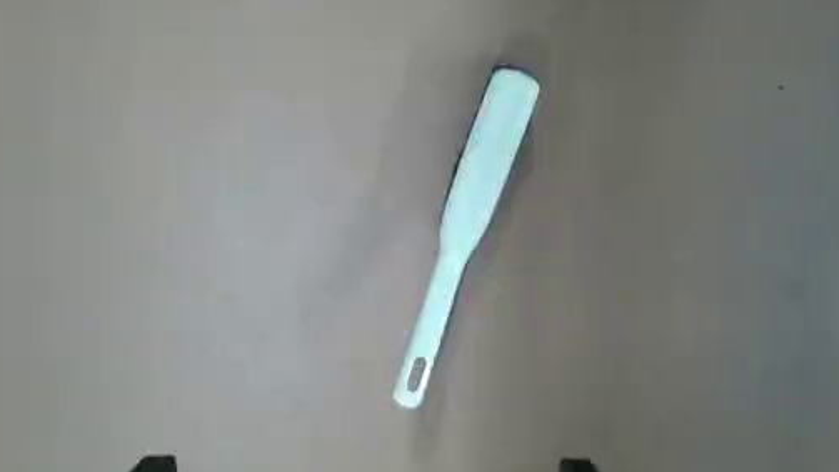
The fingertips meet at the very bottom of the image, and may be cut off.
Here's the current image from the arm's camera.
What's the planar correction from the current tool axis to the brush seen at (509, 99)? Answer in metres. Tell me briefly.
Shift 0.081 metres to the right and 0.129 metres up.
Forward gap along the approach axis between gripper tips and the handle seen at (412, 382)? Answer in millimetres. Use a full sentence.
Depth-wise, along the approach, the handle seen at (412, 382) lies in front of the fingers by 350 millimetres.
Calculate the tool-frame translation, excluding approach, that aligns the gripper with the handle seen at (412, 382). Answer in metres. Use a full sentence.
Move the gripper 0.007 metres to the right and 0.092 metres down.
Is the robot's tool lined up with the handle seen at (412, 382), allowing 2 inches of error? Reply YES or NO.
NO
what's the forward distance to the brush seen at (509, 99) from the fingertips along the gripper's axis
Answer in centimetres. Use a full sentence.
Projected onto the approach axis, the distance from the fingertips to the brush seen at (509, 99) comes to 35.9 centimetres.
